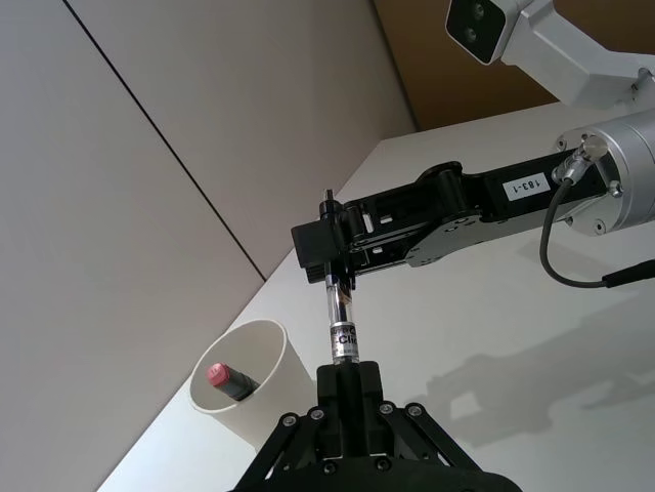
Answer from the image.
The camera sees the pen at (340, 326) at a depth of 17 cm.
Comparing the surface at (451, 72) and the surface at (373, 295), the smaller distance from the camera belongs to the surface at (373, 295).
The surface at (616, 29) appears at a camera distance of 65 cm.
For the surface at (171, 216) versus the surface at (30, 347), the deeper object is the surface at (171, 216).
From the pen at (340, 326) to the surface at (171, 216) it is 39 cm.
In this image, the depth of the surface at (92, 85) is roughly 44 cm.
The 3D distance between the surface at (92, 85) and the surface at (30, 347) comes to 28 cm.
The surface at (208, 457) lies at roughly 39 cm from the camera.
